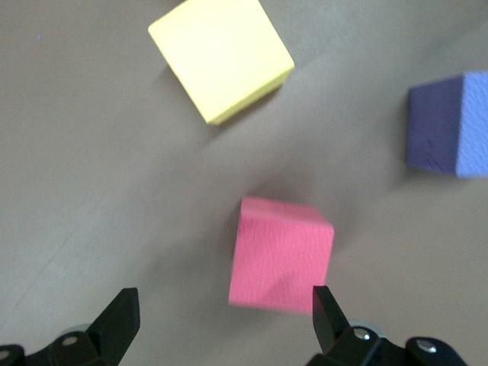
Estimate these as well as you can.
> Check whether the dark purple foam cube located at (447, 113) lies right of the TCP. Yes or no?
Yes
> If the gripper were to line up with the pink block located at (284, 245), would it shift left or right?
From what I can see, right.
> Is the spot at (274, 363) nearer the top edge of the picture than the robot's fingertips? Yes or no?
No.
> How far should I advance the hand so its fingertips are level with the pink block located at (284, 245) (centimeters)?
Approximately 2.7 cm.
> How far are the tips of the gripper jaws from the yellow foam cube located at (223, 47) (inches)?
It's 5.4 in.
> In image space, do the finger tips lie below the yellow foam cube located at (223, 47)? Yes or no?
Yes.
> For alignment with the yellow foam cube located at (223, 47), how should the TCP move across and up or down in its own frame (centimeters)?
Move the gripper 0.2 cm to the left and 13.6 cm up.
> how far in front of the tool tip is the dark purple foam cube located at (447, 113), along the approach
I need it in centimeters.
It's 2.4 cm.
